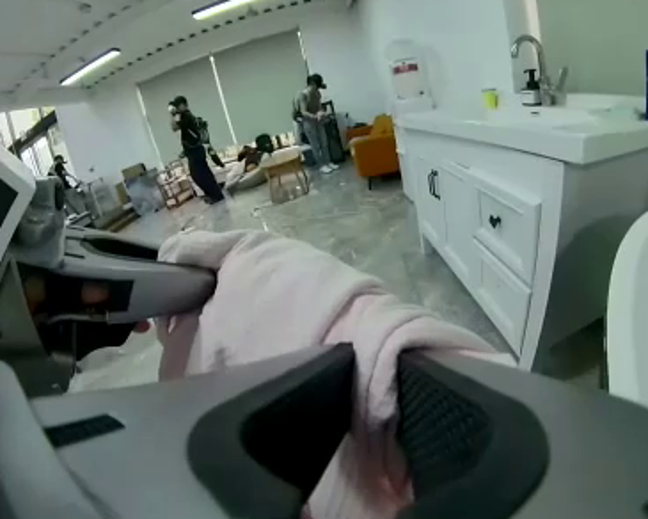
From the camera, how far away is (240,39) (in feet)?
12.026

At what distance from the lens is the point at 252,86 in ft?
13.571

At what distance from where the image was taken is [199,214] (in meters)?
3.823

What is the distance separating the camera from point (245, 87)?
4153 millimetres

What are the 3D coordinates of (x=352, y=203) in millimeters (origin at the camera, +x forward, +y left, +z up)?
(2531, -268, 535)

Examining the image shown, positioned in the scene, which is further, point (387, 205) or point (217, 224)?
point (217, 224)

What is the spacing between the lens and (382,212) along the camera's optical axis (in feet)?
7.068

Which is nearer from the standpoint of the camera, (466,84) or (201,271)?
(201,271)

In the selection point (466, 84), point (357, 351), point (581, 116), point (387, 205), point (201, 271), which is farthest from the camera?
point (387, 205)

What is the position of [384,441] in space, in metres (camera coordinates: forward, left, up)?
(0.103, -0.022, -0.077)

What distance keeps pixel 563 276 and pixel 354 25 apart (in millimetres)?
5013

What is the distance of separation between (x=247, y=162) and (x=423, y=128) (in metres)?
4.458

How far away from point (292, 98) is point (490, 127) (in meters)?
4.678

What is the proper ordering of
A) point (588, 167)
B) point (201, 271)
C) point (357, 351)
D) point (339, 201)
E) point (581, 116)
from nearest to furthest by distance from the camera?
point (357, 351)
point (201, 271)
point (588, 167)
point (581, 116)
point (339, 201)

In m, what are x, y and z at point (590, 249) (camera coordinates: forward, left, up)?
(0.414, -0.571, -0.003)

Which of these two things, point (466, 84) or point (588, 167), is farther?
point (466, 84)

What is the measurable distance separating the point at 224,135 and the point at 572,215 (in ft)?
17.610

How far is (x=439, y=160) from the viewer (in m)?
0.844

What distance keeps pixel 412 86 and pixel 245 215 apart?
2.294 meters

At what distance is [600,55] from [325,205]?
2.421 metres

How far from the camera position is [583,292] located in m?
0.483

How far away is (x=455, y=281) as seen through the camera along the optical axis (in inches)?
47.64

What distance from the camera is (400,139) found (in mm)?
1962
